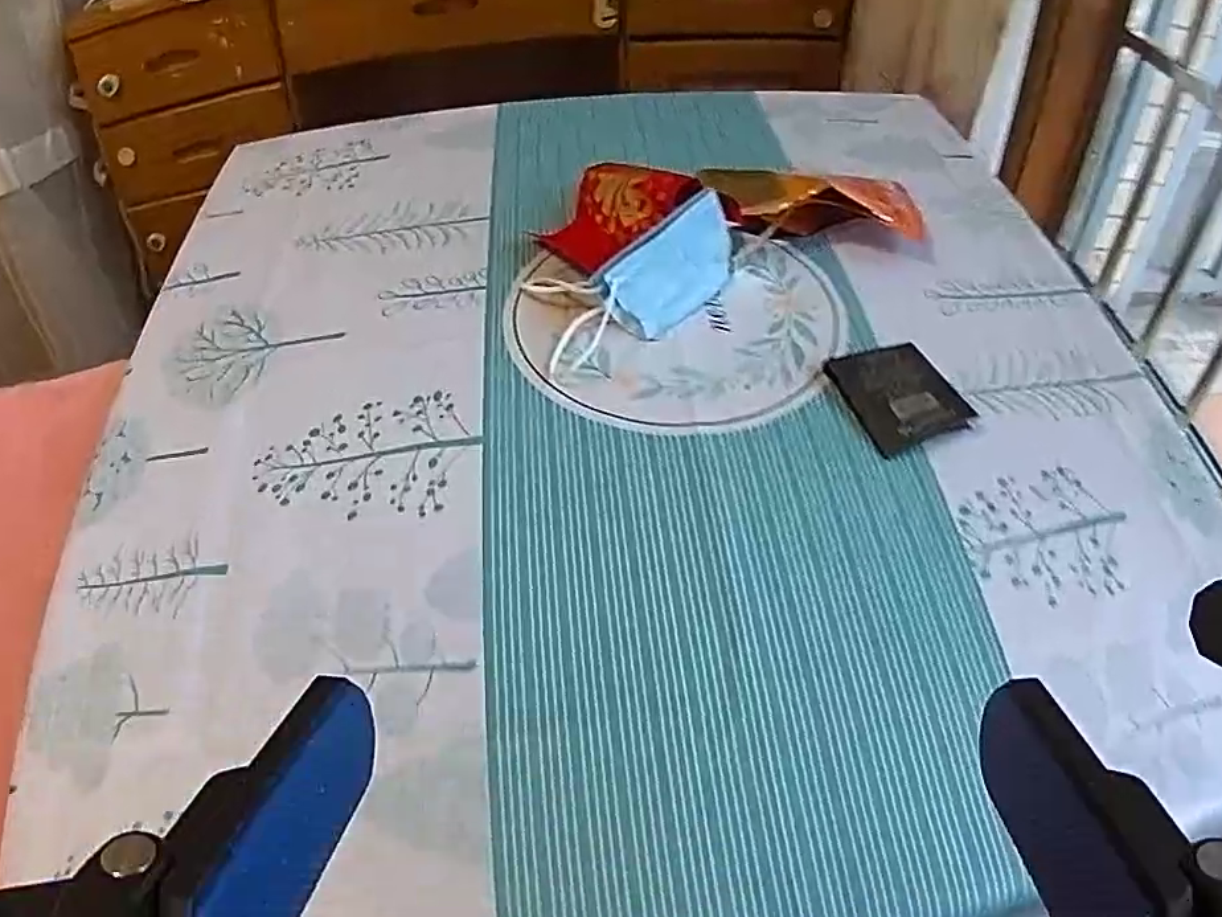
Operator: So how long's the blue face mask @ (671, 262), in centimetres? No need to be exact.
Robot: 9 centimetres
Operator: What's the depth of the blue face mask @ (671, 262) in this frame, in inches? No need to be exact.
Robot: 18 inches
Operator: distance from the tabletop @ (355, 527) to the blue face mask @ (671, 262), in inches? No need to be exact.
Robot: 9 inches
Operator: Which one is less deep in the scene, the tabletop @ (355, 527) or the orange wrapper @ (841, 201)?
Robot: the tabletop
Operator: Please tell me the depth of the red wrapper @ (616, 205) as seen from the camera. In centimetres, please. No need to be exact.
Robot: 50 centimetres
